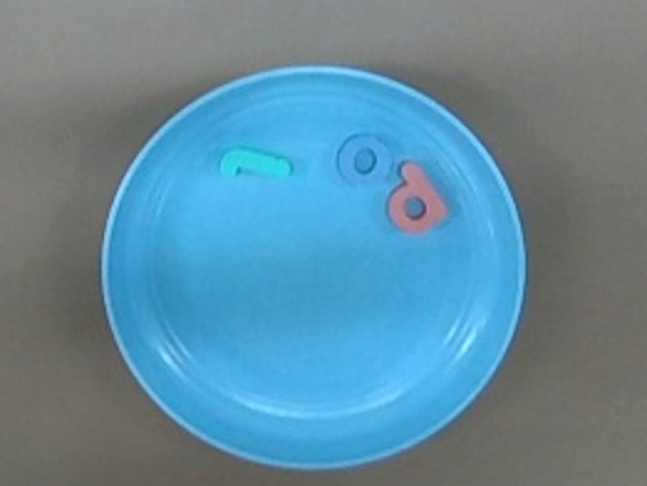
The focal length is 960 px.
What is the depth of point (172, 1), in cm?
44.9
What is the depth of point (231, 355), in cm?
47.3
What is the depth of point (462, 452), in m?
0.490
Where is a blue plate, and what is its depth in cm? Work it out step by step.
Pixel: (313, 254)
Endpoints: (105, 267), (524, 267)
Size in the image = 524 − 105 = 419 px
Actual size ≈ 19.5 cm
Depth = focal length × actual size ÷ size in the image = 960 × 19.5 ÷ 419 = 44.7 cm
